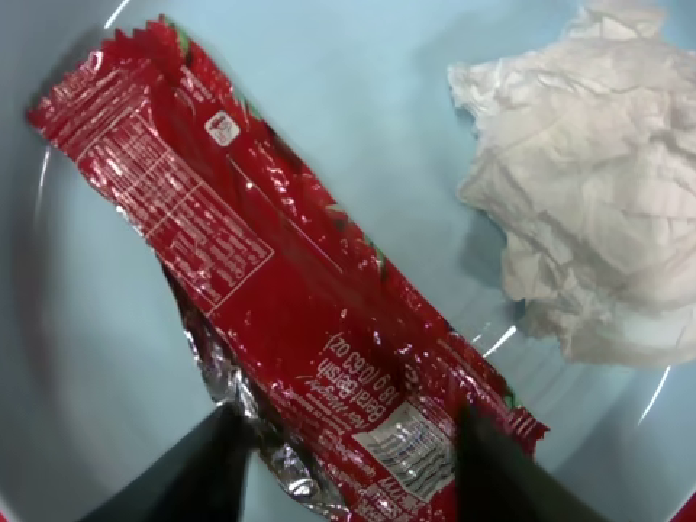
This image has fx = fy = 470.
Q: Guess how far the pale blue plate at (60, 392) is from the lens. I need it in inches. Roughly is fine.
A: 4 in
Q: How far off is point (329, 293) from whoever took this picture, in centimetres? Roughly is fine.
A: 10 cm
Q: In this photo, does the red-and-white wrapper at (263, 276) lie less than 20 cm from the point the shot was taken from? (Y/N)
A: Y
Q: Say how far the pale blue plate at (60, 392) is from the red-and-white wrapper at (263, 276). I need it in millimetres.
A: 49 mm
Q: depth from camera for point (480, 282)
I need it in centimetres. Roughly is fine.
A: 12 cm
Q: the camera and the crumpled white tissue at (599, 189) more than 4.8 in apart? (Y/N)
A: N
